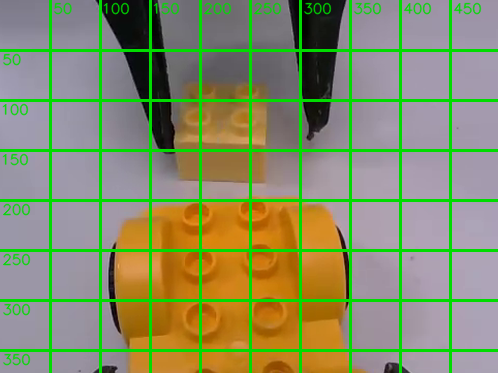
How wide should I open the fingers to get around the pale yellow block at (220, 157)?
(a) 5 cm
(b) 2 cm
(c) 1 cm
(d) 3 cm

(d) 3 cm

